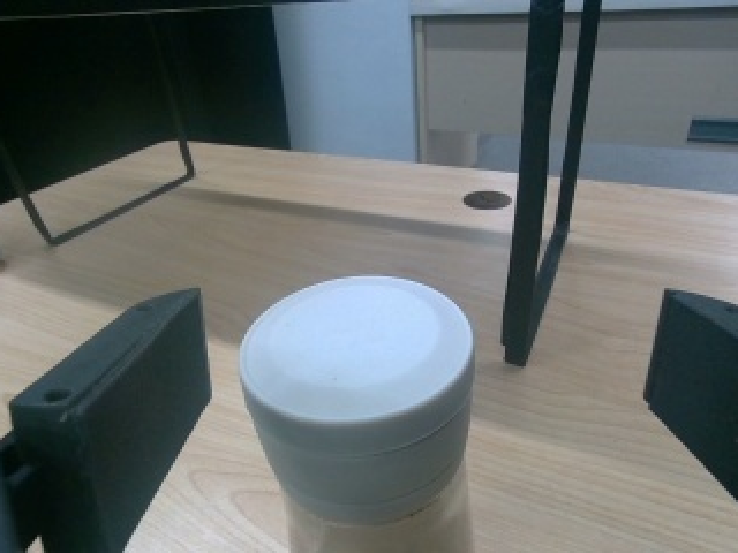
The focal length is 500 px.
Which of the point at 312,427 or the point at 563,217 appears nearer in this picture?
the point at 312,427

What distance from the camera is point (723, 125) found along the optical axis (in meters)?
1.488

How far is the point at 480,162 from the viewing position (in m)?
2.614

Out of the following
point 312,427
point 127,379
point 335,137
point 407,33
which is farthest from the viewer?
point 335,137

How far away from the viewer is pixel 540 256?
0.499 meters

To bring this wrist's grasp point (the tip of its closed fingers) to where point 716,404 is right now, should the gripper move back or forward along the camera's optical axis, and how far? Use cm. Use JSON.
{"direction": "back", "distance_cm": 3.1}

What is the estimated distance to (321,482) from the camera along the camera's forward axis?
12.3 cm

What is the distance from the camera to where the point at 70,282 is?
544mm

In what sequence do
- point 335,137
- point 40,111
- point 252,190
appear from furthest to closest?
1. point 335,137
2. point 40,111
3. point 252,190

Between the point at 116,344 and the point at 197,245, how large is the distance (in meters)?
0.554

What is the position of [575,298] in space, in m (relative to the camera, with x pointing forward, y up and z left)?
(0.440, -0.019, -0.183)

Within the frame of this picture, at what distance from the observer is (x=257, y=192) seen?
2.431 feet

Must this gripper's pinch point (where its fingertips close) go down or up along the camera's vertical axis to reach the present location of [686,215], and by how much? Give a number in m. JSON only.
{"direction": "up", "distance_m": 0.076}

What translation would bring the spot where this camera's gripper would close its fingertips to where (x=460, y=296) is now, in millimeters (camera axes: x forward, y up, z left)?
(347, -12, -72)

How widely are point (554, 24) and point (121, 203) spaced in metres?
0.668

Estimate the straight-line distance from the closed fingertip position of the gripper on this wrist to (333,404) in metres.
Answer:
0.030

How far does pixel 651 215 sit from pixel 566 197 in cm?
12.0

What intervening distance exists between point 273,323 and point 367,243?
427 mm

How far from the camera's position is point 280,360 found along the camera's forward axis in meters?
0.130

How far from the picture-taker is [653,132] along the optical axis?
158.6 cm

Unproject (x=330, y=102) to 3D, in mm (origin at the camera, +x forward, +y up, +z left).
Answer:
(2006, 695, 151)

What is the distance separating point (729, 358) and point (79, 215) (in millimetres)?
791

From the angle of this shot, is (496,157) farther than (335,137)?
Yes

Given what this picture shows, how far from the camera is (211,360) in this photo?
408mm

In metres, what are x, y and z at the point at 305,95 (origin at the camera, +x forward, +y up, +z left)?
(2.033, 0.732, 0.256)

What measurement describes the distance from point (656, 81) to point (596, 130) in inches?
8.70

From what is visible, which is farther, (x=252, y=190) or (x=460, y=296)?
(x=252, y=190)
